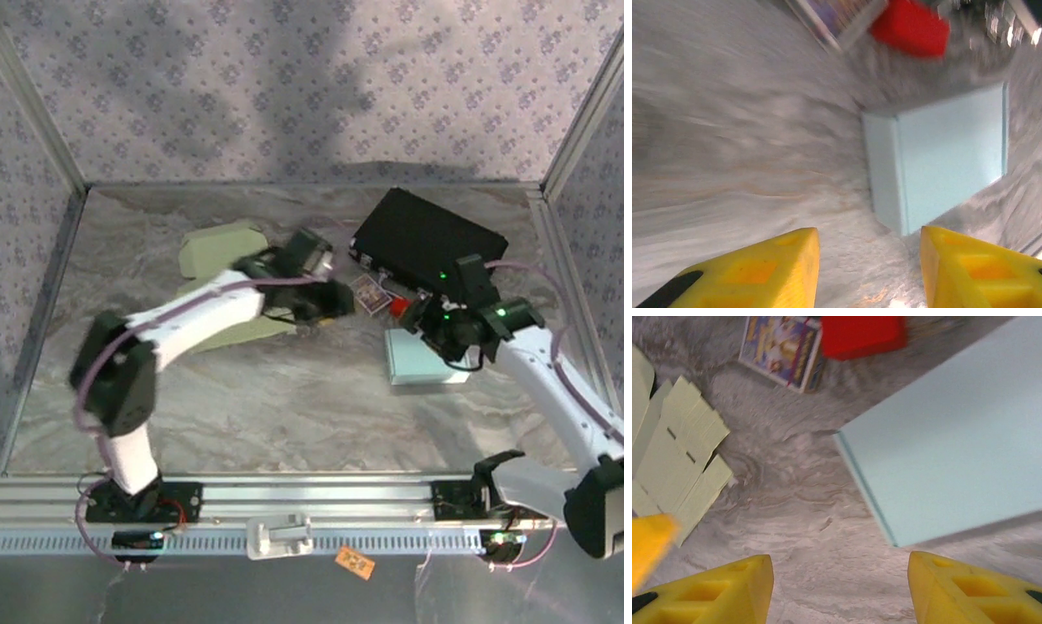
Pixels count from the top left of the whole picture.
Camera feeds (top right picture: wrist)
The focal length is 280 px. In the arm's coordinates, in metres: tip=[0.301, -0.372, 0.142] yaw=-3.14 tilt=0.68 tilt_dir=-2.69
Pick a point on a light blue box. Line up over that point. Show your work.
Light blue box: at (947, 151)
Spot straight below the gripper: (761, 162)
Error right in the image ~ 0.143 m
Error up in the image ~ -0.002 m
Image right, in the arm's axes = (cos(yaw), sin(yaw)) = (cos(-3.14), sin(-3.14)) = (-1.000, -0.002)
Image up, in the arm's axes = (-sin(yaw), cos(yaw)) = (0.002, -1.000)
Move = error right * image right + error up * image up = 0.143 * (-1.000, -0.002) + (-0.002) * (0.002, -1.000) = (-0.143, 0.002) m
New position = tip + move = (0.301, -0.372) + (-0.143, 0.002) = (0.158, -0.370) m
Distance to move = sqrt((-0.143)**2 + 0.002**2) = 0.143 m
Lined up already (within 0.02 m)? 0.143 >= 0.02, so no
